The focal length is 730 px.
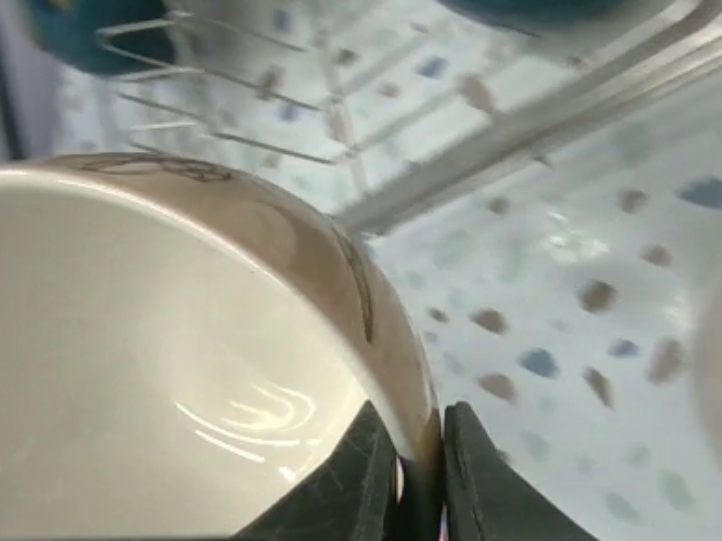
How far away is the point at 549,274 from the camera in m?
0.315

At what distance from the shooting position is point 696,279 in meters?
0.268

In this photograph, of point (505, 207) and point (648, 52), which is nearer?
point (648, 52)

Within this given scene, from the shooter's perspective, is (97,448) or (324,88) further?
(324,88)

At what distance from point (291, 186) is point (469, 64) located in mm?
142

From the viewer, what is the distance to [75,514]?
0.552 feet

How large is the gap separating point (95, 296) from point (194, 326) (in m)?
0.022

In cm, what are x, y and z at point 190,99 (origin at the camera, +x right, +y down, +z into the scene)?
(-11.3, -11.4, 51.4)

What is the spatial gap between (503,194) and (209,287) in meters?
0.195

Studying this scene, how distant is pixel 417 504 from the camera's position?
10.6cm

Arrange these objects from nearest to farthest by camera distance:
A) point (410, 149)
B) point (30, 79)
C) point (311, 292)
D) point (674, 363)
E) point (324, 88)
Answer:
1. point (311, 292)
2. point (674, 363)
3. point (410, 149)
4. point (324, 88)
5. point (30, 79)

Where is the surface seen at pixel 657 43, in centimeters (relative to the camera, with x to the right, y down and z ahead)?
(11.3, -8.6, 27.6)

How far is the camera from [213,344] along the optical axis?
0.173m

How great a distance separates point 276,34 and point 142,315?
0.309 metres

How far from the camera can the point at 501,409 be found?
338 mm

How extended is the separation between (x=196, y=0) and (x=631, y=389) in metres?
0.375

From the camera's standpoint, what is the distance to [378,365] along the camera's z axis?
10.8cm

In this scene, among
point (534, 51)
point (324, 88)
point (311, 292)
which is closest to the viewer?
point (311, 292)

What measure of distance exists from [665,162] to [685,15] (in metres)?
0.054

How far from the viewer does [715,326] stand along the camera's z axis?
20.4 centimetres

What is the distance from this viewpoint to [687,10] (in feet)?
0.876

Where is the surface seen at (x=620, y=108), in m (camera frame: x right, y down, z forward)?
(0.103, -0.064, 0.288)

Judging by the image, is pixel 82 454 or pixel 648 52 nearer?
pixel 82 454
